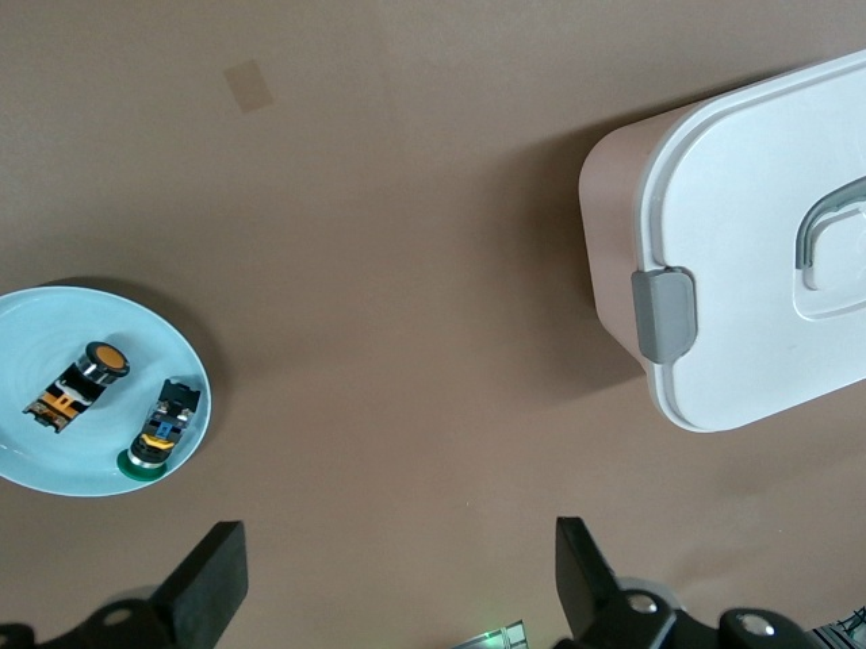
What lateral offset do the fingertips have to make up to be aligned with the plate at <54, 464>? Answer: 31.1 centimeters to the left.
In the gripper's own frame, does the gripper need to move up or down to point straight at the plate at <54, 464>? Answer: Down.
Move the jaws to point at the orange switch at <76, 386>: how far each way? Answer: 25.4 centimeters to the left, 0.2 centimeters up.
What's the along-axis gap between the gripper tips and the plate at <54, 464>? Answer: 26.6 centimeters.
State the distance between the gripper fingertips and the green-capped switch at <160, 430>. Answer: 32.3 centimeters.
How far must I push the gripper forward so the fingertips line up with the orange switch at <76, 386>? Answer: 21.7 centimeters.
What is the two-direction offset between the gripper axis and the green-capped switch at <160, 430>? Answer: 20.8 centimeters to the left, 3.8 centimeters down.
